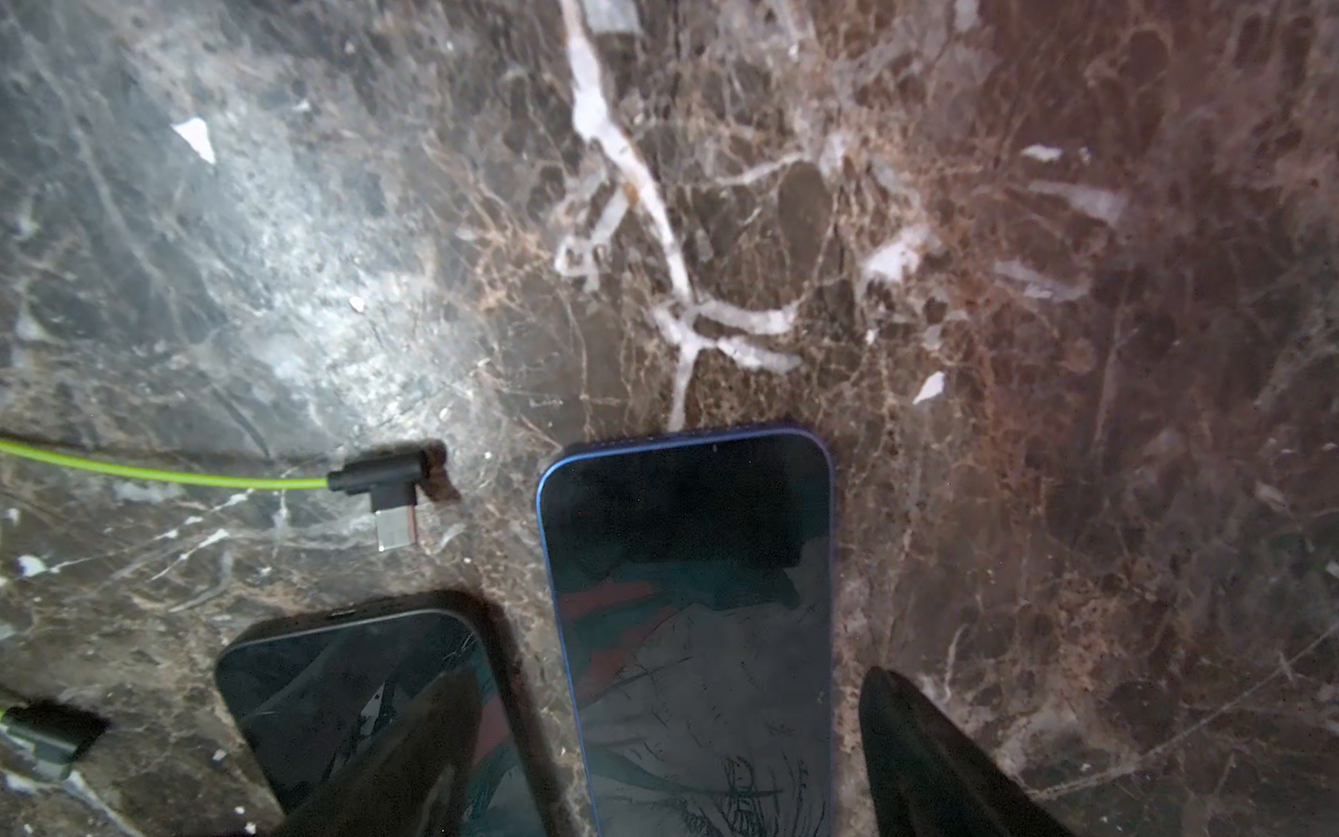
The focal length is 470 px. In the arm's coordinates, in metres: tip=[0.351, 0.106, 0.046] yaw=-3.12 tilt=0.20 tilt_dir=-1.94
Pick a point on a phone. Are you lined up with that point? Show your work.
Phone: pixel (685, 527)
Spot straight below the gripper: (658, 604)
Gap right in the image ~ 0.006 m
Gap up in the image ~ 0.022 m
Image right, in the arm's axes = (cos(yaw), sin(yaw)) = (cos(-3.12), sin(-3.12)) = (-1.000, -0.022)
Image up, in the arm's axes = (-sin(yaw), cos(yaw)) = (0.022, -1.000)
Move = gap right * image right + gap up * image up = 0.006 * (-1.000, -0.022) + 0.022 * (0.022, -1.000) = (-0.006, -0.022) m
New position = tip + move = (0.351, 0.106) + (-0.006, -0.022) = (0.345, 0.084) m
Distance to move = sqrt((-0.006)**2 + (-0.022)**2) = 0.023 m
Lined up (within 0.02 m)? 0.023 >= 0.02, so no
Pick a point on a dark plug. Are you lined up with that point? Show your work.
Dark plug: pixel (388, 478)
Spot straight below the gripper: (658, 604)
Gap right in the image ~ -0.061 m
Gap up in the image ~ 0.035 m
Image right, in the arm's axes = (cos(yaw), sin(yaw)) = (cos(-3.12), sin(-3.12)) = (-1.000, -0.022)
Image up, in the arm's axes = (-sin(yaw), cos(yaw)) = (0.022, -1.000)
Move = gap right * image right + gap up * image up = -0.061 * (-1.000, -0.022) + 0.035 * (0.022, -1.000) = (0.062, -0.034) m
New position = tip + move = (0.351, 0.106) + (0.062, -0.034) = (0.413, 0.072) m
Distance to move = sqrt(0.062**2 + (-0.034)**2) = 0.071 m
Lined up (within 0.02 m)? 0.071 >= 0.02, so no
